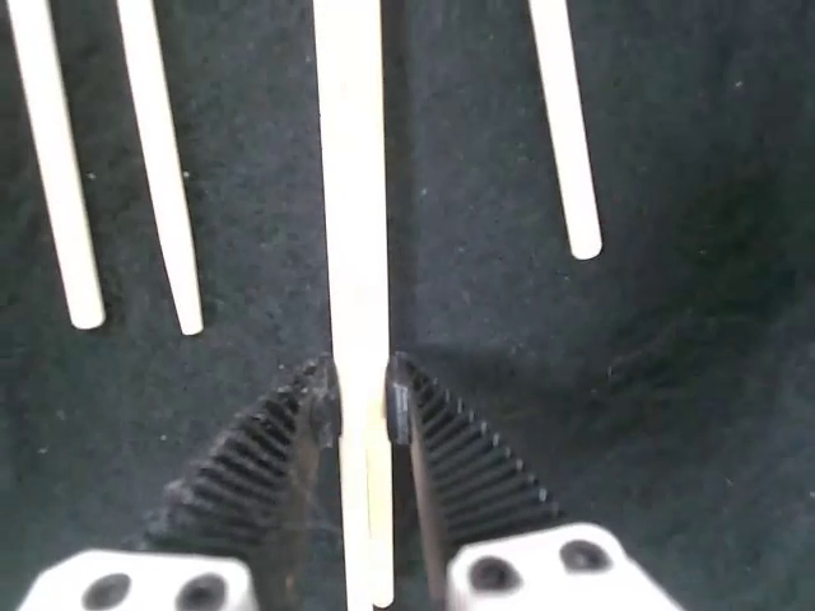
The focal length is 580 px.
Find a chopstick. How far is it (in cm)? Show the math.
Pixel: (354, 191)
Endpoints: (330, 305), (387, 302)
Size in the image = sqrt((387 - 330)**2 + (305 - 302)**2) = 57 px
Actual size ~ 1.3 cm
Distance from the camera = focal length * actual size / size in the image = 580 * 1.3 / 57 = 13.2 cm
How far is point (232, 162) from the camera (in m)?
0.119
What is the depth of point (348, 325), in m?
0.128
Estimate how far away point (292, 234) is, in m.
0.124
